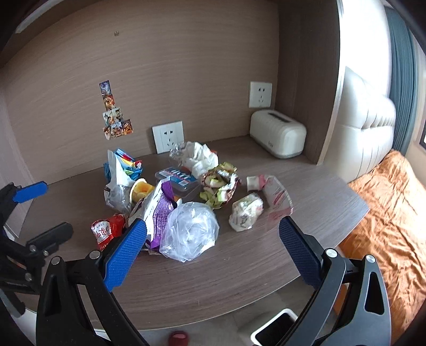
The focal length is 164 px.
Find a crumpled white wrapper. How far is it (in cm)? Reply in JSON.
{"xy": [246, 210], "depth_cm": 23.8}
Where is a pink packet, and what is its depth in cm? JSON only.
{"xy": [275, 195], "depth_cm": 28.4}
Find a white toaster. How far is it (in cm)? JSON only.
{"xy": [278, 135], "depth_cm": 38.9}
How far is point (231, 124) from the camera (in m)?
0.497
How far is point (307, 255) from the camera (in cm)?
6.8
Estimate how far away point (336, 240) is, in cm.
21.9
